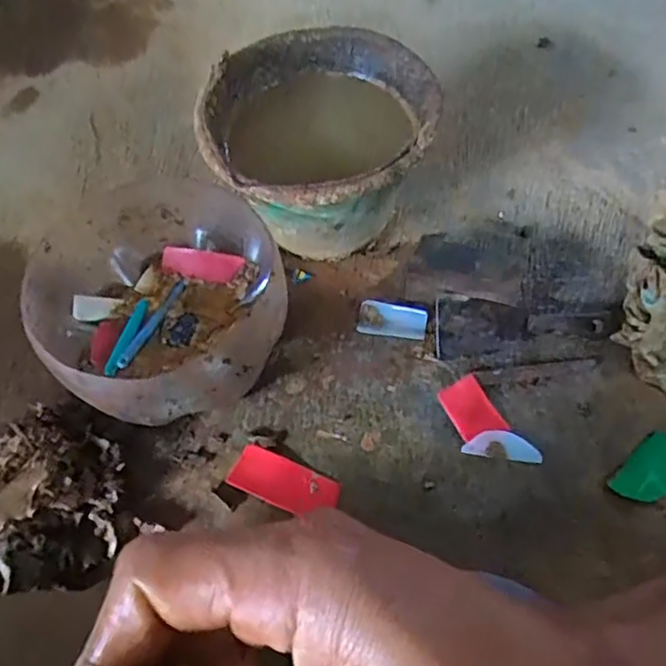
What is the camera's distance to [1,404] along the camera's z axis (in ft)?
2.141

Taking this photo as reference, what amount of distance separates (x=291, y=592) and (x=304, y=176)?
2.239 feet

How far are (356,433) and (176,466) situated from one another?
0.183 m

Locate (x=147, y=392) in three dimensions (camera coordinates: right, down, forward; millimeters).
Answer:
(-161, 52, 530)

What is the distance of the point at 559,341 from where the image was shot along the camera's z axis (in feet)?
2.160

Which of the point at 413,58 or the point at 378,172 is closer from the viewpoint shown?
the point at 378,172

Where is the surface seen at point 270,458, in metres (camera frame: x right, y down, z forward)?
(-0.061, 0.123, 0.597)

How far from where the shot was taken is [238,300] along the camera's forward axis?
0.682 meters

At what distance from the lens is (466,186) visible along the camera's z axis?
2.565ft

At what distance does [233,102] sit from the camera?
2.360ft

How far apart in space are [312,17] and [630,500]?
859 mm

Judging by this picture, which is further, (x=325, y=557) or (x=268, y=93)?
(x=268, y=93)

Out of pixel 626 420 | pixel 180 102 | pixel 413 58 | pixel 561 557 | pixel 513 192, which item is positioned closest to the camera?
pixel 561 557

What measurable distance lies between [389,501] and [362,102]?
0.471 meters

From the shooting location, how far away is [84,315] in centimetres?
67.4

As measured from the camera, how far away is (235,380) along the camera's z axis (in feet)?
1.859

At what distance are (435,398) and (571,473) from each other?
149 mm

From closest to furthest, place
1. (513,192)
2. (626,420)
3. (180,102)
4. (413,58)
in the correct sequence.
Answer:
(626,420)
(413,58)
(513,192)
(180,102)

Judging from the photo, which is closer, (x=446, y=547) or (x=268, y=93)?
(x=446, y=547)

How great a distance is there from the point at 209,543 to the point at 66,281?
1.889ft

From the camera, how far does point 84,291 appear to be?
680 mm

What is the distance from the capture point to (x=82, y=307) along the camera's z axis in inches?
26.52

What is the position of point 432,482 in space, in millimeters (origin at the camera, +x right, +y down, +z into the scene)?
(96, 145, 591)
